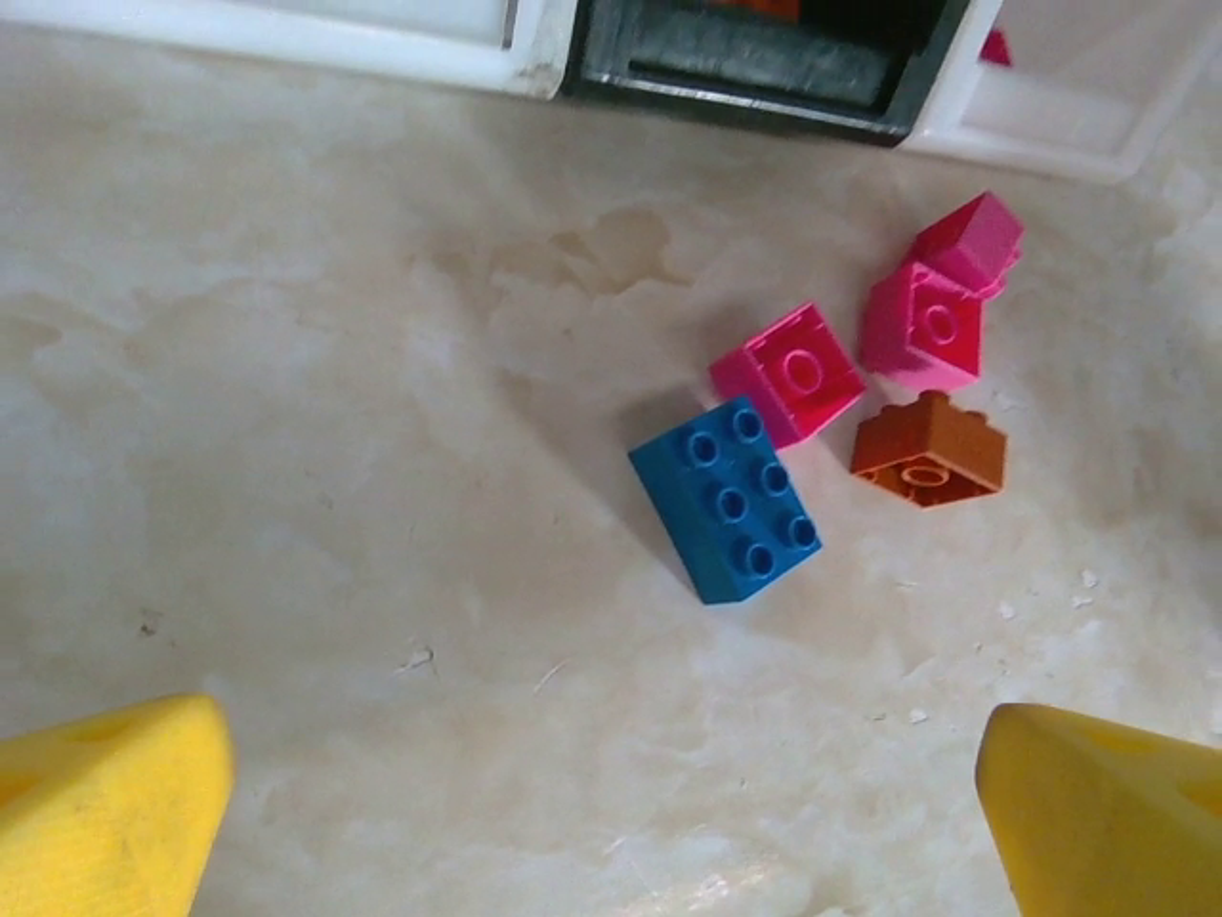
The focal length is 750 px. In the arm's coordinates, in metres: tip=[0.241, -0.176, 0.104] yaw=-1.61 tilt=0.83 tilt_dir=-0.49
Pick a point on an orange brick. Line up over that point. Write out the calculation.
Orange brick: pixel (930, 449)
Going straight down, the gripper lands at: (433, 709)
Offset right in the image ≈ 0.129 m
Offset up in the image ≈ 0.070 m
Image right, in the arm's axes = (cos(yaw), sin(yaw)) = (cos(-1.61), sin(-1.61)) = (-0.039, -0.999)
Image up, in the arm's axes = (-sin(yaw), cos(yaw)) = (0.999, -0.039)
Move = offset right × image right + offset up × image up = 0.129 × (-0.039, -0.999) + 0.070 × (0.999, -0.039) = (0.065, -0.132) m
Goal = tip + move = (0.241, -0.176) + (0.065, -0.132) = (0.306, -0.308) m
Length of the move = √(0.065² + (-0.132)²) = 0.147 m
Lined up before the move (within 0.02 m)? 0.147 ≥ 0.02, so no
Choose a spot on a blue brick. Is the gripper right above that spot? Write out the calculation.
Blue brick: pixel (726, 501)
Going straight down, the gripper lands at: (433, 709)
Offset right in the image ≈ 0.067 m
Offset up in the image ≈ 0.052 m
Image right, in the arm's axes = (cos(yaw), sin(yaw)) = (cos(-1.61), sin(-1.61)) = (-0.039, -0.999)
Image up, in the arm's axes = (-sin(yaw), cos(yaw)) = (0.999, -0.039)
Move = offset right × image right + offset up × image up = 0.067 × (-0.039, -0.999) + 0.052 × (0.999, -0.039) = (0.049, -0.069) m
Goal = tip + move = (0.241, -0.176) + (0.049, -0.069) = (0.290, -0.245) m
Length of the move = √(0.049² + (-0.069)²) = 0.085 m
Lined up (within 0.02 m)? 0.085 ≥ 0.02, so no
